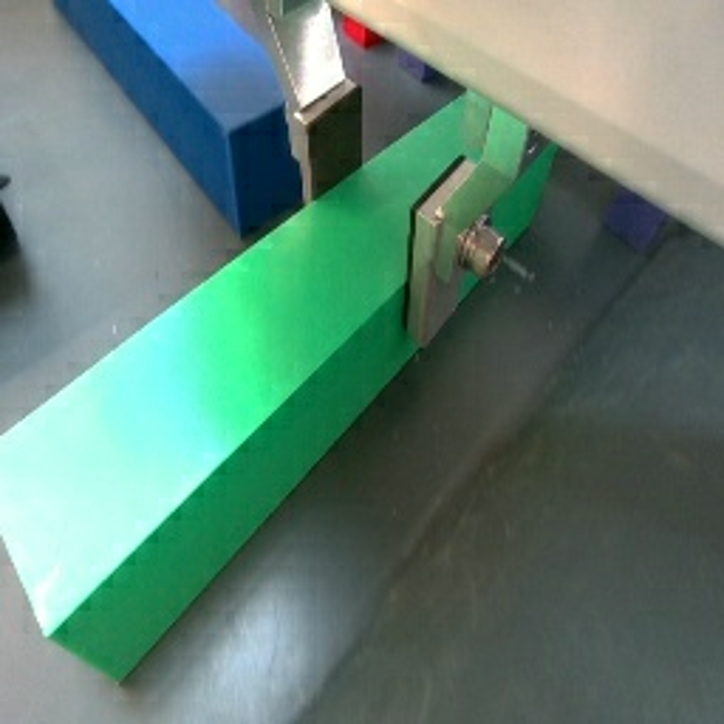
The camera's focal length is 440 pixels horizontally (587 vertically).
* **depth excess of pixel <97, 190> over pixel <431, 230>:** 8 centimeters
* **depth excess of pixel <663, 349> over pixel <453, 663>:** 4 centimeters
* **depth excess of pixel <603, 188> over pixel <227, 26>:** 3 centimeters
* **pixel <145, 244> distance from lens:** 18 centimeters
